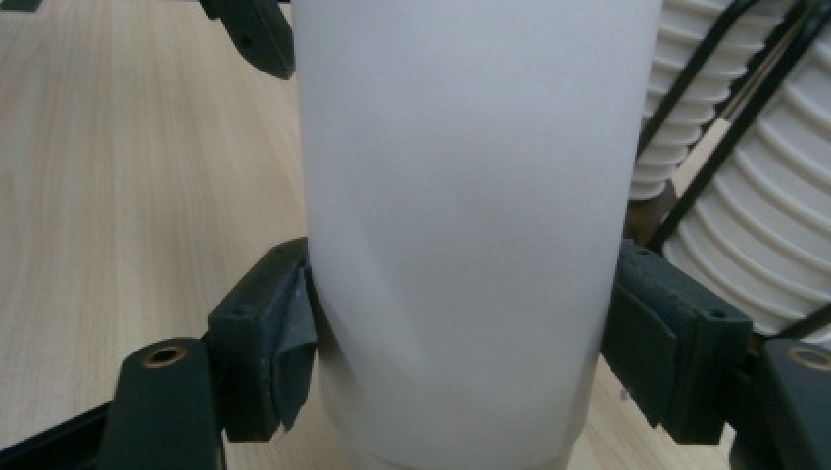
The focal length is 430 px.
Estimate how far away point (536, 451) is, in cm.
7.7
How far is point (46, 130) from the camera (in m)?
0.224
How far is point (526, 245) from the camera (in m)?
0.061
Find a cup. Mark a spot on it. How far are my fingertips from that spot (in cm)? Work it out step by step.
Where the fingertips would meet: pixel (448, 260), depth ≈ 11.2 cm
Cup: pixel (461, 218), depth ≈ 5.8 cm
Ahead = object depth - fingertip depth = 5.8 - 11.2 = -5.4 cm
Right of the fingertips ≈ -0.2 cm
Down from the fingertips ≈ -0.9 cm
Distance = sqrt(ahead^2 + right^2 + down^2) = sqrt((-5.4)^2 + (-0.2)^2 + (-0.9)^2) = 5.5 cm
